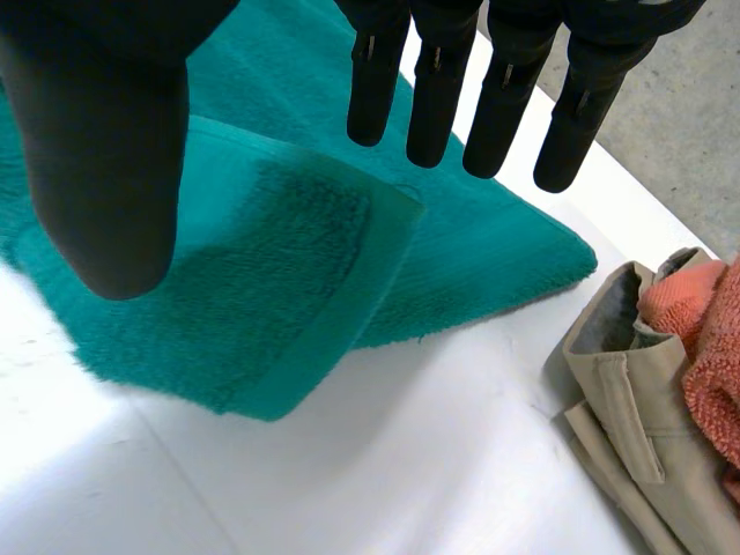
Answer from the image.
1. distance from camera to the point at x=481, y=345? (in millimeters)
246 millimeters.
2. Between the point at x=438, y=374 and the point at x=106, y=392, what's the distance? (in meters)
0.140 meters.
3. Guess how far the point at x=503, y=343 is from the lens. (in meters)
0.255 meters.
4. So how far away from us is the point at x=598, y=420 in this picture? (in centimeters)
22.2 centimeters.
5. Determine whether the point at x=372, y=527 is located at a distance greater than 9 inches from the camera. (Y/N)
N.
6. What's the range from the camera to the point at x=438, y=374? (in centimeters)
22.0 centimeters.
